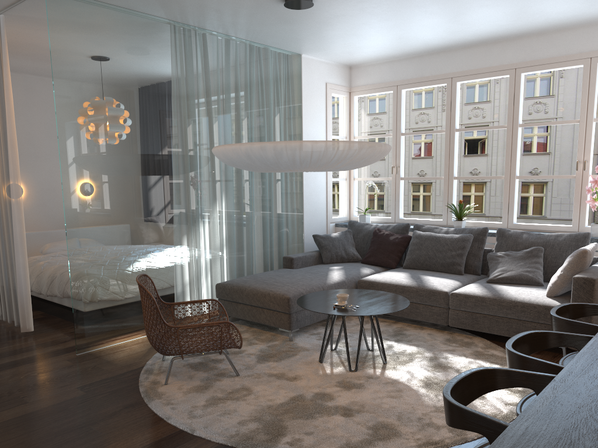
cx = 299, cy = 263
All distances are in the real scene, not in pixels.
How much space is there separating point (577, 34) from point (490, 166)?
58176mm

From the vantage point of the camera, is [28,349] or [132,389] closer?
[132,389]

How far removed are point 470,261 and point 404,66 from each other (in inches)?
100

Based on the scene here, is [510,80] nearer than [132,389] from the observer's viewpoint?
No

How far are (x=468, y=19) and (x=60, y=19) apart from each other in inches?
135

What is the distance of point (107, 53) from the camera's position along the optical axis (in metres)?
4.15

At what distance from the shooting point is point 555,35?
5030 millimetres

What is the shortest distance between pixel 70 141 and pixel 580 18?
4569 mm

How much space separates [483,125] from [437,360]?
200ft

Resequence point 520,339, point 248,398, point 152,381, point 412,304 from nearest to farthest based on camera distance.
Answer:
point 520,339 < point 248,398 < point 152,381 < point 412,304

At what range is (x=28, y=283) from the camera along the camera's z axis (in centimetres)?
463

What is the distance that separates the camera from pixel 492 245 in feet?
17.6

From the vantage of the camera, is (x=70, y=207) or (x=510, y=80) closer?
(x=70, y=207)

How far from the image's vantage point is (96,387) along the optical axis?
139 inches

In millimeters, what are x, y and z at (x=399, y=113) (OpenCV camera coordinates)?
(1206, -1800, 6219)

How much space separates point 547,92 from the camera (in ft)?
178

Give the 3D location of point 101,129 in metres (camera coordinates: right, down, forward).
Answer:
(-1.59, -1.07, 4.17)

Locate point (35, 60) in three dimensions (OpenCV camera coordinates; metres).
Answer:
(-3.06, -2.35, 6.00)

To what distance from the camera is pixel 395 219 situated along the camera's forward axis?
645 centimetres

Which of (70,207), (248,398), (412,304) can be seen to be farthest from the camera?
(412,304)

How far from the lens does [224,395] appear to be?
11.0ft

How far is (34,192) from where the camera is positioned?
6974 millimetres

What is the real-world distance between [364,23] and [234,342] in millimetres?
3168
